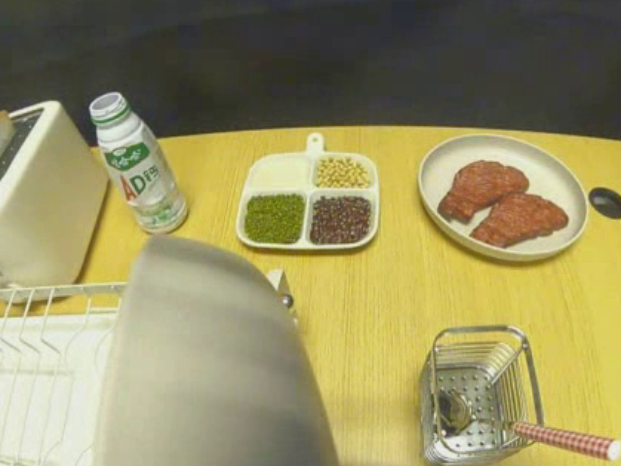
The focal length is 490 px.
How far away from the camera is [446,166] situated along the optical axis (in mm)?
569

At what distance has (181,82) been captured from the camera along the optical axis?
26.24 inches

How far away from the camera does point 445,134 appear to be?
642mm

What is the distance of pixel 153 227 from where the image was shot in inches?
21.07

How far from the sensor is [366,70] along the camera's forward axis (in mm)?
662

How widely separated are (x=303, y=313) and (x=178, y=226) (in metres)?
0.199

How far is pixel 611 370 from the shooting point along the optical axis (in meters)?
0.384

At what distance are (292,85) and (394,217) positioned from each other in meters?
0.294

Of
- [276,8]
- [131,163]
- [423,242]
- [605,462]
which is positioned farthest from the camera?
[276,8]

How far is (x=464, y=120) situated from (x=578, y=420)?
1.772 ft

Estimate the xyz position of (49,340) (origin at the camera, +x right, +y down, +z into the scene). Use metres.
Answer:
(-0.274, 0.117, 0.444)

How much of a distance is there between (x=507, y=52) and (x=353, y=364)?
54.4 centimetres

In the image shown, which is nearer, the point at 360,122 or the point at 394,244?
the point at 394,244

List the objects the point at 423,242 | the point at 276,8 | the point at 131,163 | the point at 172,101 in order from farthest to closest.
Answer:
the point at 172,101 → the point at 276,8 → the point at 423,242 → the point at 131,163

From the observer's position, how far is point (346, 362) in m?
0.419

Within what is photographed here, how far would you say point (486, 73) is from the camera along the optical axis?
0.655 meters

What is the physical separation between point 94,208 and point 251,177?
0.196 m

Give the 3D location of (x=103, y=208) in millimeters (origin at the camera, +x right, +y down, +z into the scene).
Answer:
(-264, -44, 586)

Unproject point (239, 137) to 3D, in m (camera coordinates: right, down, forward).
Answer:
(-0.097, -0.155, 0.662)

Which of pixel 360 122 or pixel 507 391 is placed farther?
pixel 360 122

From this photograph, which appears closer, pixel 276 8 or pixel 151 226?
pixel 151 226

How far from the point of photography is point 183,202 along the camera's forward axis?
1.798ft

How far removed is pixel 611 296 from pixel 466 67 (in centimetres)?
41.6
